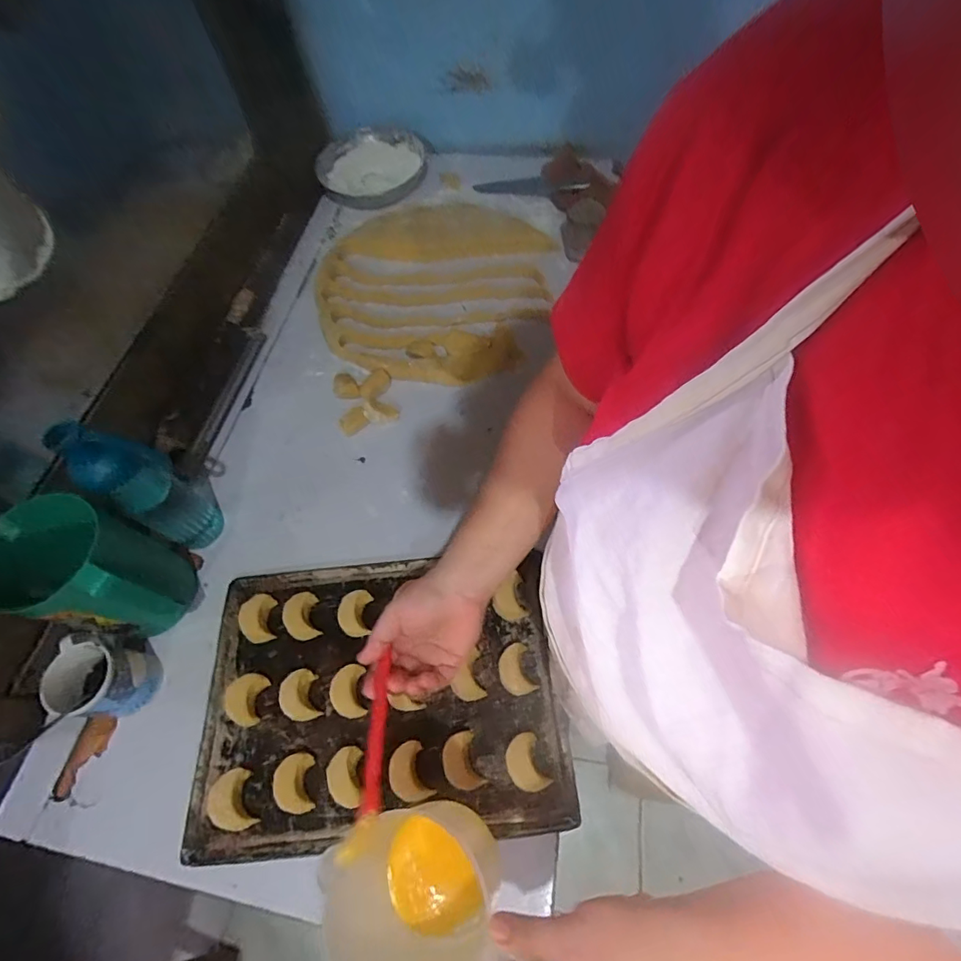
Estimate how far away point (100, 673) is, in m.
0.548
